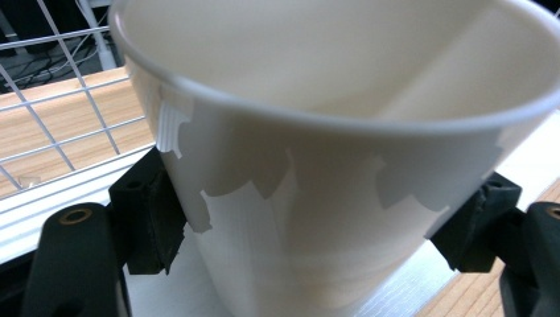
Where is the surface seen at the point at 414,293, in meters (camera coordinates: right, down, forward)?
(0.058, 0.058, 0.123)

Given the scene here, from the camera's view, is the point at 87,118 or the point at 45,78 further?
the point at 45,78

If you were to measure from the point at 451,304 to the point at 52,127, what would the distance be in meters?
0.271

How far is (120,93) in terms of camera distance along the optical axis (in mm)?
238

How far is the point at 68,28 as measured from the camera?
4.791 feet

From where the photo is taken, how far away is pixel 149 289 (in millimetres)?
121

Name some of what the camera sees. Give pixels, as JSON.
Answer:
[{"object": "plain white paper cup", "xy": [330, 198]}]

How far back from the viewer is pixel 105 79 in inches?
10.12

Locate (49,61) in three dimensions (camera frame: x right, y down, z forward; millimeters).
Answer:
(-1314, -555, 1619)

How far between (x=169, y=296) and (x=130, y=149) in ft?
0.362

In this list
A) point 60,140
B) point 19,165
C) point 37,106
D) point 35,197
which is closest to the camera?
point 35,197

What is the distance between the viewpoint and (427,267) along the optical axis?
0.429 feet

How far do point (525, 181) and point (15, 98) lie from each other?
0.370m

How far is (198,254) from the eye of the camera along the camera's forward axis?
0.427 feet

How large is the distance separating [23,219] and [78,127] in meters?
0.082

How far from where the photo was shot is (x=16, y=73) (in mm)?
1538

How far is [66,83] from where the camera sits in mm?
251
